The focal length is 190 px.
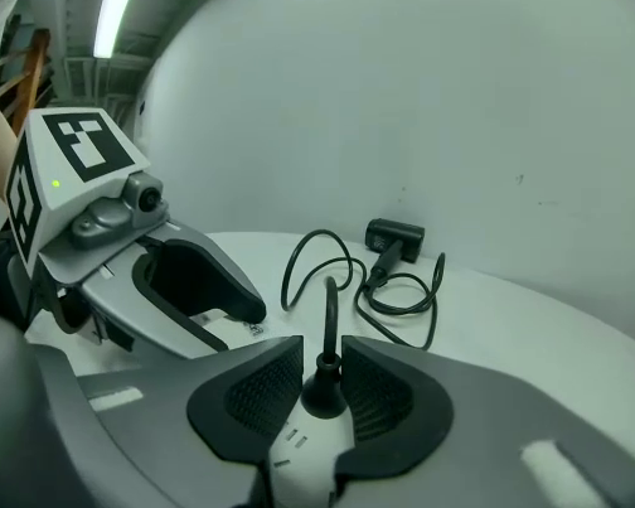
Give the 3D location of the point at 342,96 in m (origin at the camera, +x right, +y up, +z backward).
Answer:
(0.061, 0.399, -0.391)

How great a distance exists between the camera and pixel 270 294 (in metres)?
0.268

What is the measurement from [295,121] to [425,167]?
0.382 meters

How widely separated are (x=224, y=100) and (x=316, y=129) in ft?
1.704

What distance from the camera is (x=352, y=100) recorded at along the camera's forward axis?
383mm

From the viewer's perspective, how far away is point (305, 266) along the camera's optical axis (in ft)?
1.101

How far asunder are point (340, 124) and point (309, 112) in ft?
0.362

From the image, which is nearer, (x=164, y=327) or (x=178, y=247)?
(x=164, y=327)

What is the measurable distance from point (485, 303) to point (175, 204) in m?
1.602

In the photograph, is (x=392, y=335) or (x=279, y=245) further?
(x=279, y=245)

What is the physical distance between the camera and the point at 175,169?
3.311 ft

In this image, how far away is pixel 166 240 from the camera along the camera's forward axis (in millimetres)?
121

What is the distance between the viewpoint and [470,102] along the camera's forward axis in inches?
10.01

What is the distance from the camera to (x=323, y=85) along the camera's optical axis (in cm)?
40.5

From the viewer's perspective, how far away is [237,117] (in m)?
0.600

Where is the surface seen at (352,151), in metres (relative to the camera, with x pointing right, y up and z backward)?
(0.085, 0.252, -0.427)

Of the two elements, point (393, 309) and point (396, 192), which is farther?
point (396, 192)

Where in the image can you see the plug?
(325, 392)
